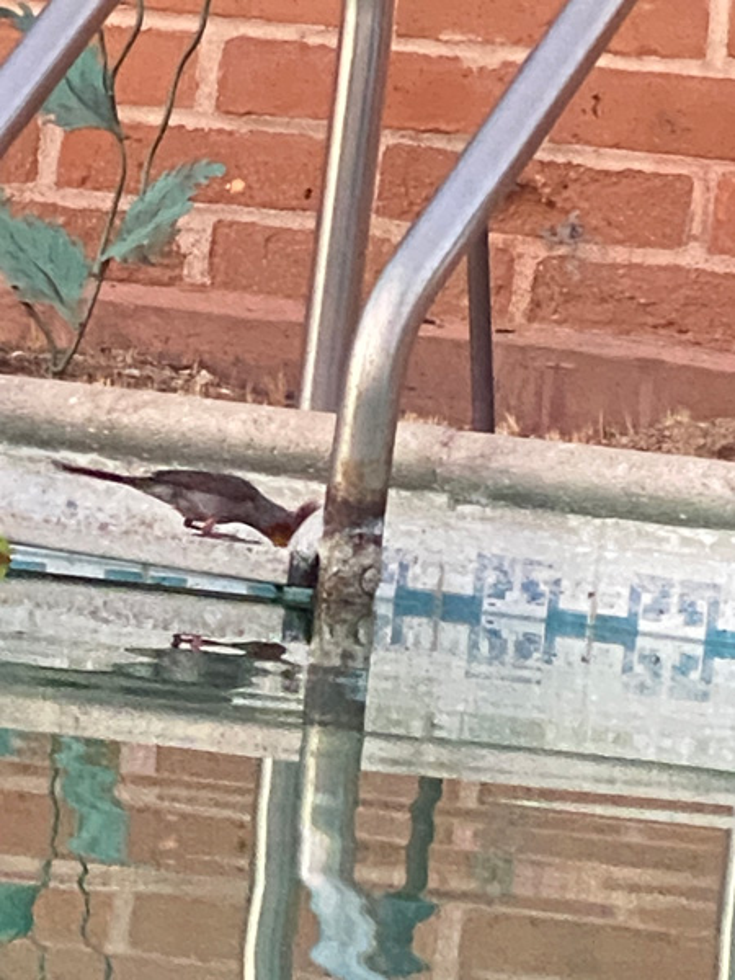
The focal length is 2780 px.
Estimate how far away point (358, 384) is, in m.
1.920
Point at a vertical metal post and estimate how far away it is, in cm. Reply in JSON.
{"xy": [481, 334], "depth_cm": 246.4}
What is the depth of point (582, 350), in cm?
277.2
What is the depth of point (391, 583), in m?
2.029
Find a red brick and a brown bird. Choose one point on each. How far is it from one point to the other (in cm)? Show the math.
Red brick: at (554, 196), depth ≈ 275.9 cm
Brown bird: at (213, 500), depth ≈ 207.7 cm
Gap in the image plane ≈ 42.3 cm
Depth gap = 275.9 − 207.7 = 68.2 cm
Straight-line distance = √(gap in the image plane² + depth gap²) = √(42.3² + 68.2²) = 80.3 cm
